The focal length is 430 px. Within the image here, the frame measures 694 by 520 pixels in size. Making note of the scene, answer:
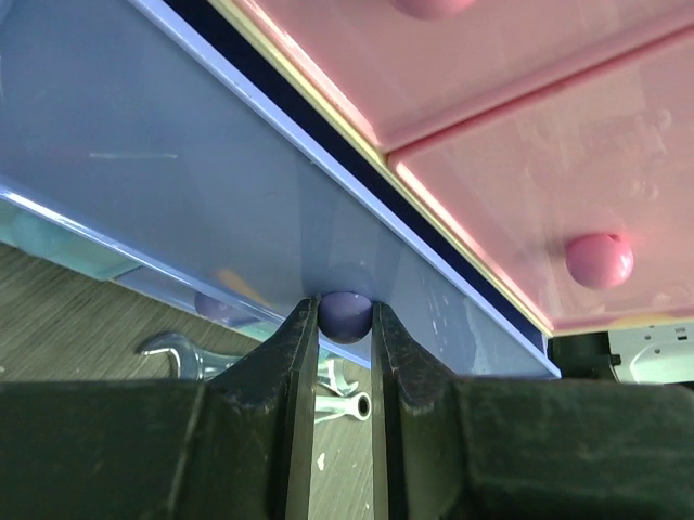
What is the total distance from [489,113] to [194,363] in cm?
19.8

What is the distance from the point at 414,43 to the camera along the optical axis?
84mm

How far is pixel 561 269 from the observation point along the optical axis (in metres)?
0.156

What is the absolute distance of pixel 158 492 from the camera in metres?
0.034

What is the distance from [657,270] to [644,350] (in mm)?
367

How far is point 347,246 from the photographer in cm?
11.9

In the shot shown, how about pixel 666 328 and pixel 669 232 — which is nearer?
pixel 669 232

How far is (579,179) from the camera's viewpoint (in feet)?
0.368

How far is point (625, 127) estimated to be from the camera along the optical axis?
0.314 feet

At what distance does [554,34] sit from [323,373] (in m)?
0.265

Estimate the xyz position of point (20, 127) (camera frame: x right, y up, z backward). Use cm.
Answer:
(-7.0, 2.9, -9.0)

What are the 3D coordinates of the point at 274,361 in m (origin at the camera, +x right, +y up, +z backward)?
(-0.015, -0.021, -0.091)

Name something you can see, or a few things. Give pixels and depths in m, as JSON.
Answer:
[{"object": "blue knob", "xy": [346, 313], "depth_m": 0.135}]

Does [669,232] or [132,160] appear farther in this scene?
[669,232]

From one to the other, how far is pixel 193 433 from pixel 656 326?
54.0 centimetres

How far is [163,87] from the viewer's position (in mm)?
82

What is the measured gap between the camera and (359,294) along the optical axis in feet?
0.457
